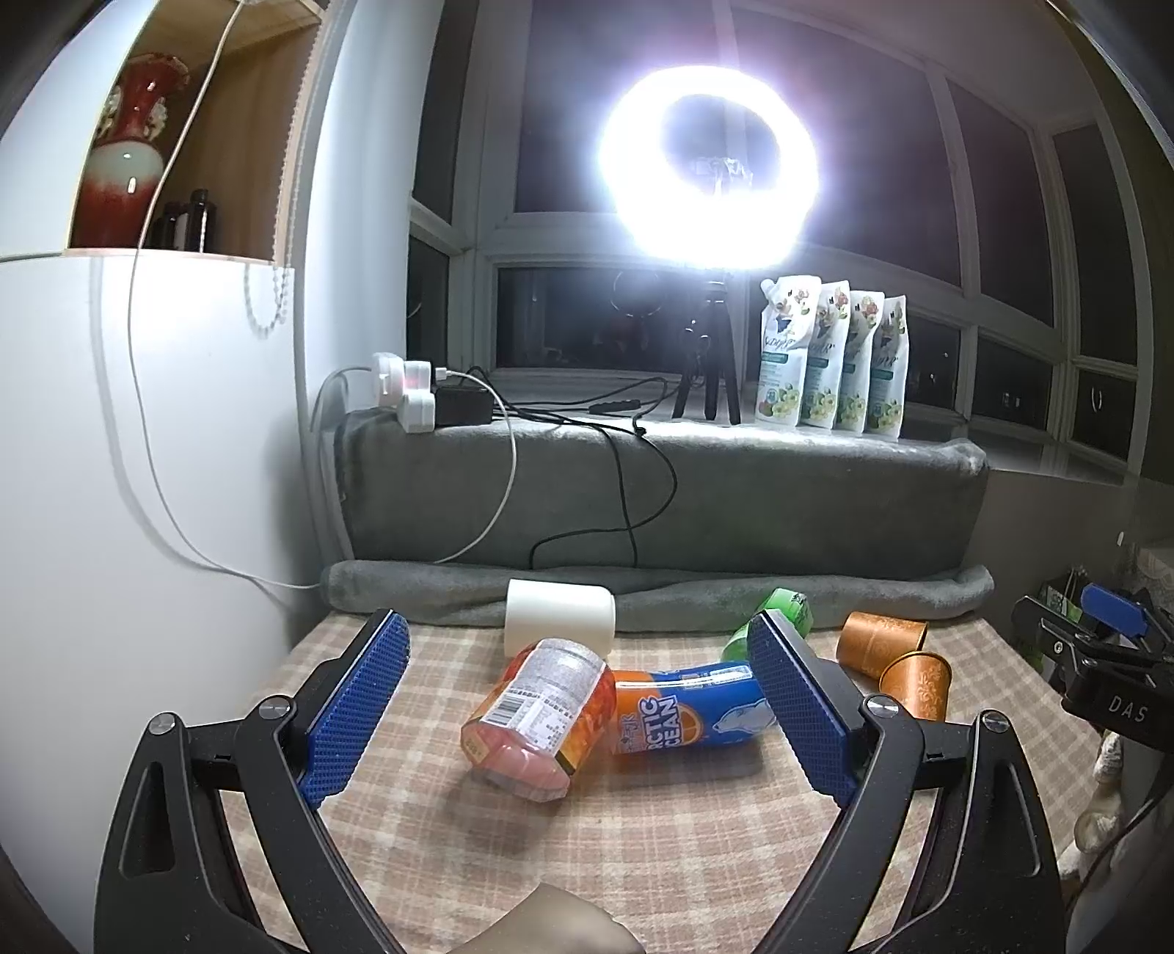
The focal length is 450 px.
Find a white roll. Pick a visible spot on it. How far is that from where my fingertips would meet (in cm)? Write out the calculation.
Where the fingertips would meet: pixel (578, 606), depth ≈ 13.1 cm
White roll: pixel (564, 610), depth ≈ 37.7 cm
Ahead = object depth - fingertip depth = 37.7 - 13.1 = 24.6 cm
Right of the fingertips ≈ -1.2 cm
Down from the fingertips ≈ 7.0 cm
Distance = sqrt(ahead^2 + right^2 + down^2) = sqrt(24.6^2 + (-1.2)^2 + 7.0^2) = 25.6 cm
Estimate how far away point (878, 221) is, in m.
0.964
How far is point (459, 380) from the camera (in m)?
0.490
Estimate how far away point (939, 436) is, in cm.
111.4
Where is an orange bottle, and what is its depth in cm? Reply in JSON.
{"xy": [532, 733], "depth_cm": 22.9}
